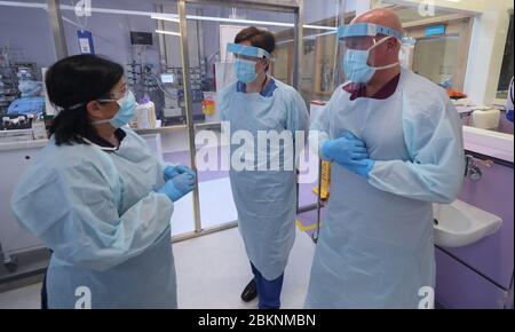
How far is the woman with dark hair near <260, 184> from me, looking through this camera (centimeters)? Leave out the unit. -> 185.9
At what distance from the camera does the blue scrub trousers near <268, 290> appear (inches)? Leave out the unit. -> 77.5
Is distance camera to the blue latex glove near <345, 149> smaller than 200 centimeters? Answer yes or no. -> Yes.
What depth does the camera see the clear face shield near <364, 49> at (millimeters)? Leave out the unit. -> 1198
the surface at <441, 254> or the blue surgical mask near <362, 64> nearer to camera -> blue surgical mask near <362, 64>
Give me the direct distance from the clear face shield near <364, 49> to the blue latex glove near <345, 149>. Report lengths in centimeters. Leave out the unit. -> 35.1
